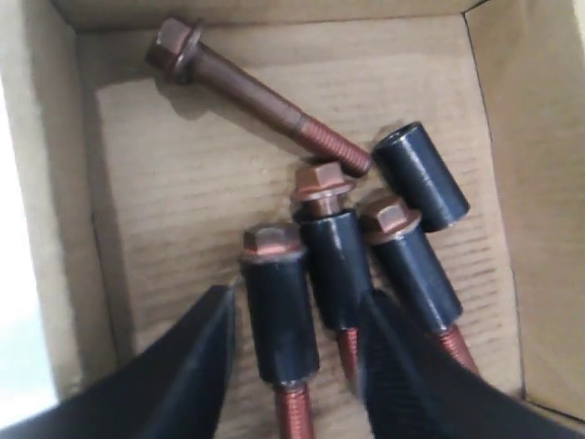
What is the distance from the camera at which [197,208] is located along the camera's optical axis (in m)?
0.126

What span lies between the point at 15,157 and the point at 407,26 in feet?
0.402

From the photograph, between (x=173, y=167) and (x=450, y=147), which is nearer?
(x=173, y=167)

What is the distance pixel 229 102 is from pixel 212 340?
6.8 cm

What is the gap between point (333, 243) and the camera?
0.404 feet

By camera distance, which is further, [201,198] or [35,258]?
[201,198]

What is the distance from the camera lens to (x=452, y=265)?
0.513 ft

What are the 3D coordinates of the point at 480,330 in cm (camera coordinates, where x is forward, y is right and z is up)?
(16.0, 6.6, -4.6)

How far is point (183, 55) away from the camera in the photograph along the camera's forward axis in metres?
0.113

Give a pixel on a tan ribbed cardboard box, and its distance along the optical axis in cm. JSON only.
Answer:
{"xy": [164, 211], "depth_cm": 12.3}

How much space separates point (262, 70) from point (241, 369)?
87 mm

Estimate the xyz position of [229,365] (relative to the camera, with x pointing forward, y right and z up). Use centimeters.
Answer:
(11.3, -1.6, -4.1)

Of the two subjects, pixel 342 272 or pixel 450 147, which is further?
pixel 450 147

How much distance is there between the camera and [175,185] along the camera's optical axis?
12.4 cm

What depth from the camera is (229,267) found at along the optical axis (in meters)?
0.129

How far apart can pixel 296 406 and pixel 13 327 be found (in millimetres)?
75

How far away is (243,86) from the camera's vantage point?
12.2 centimetres

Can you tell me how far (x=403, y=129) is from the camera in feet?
0.466
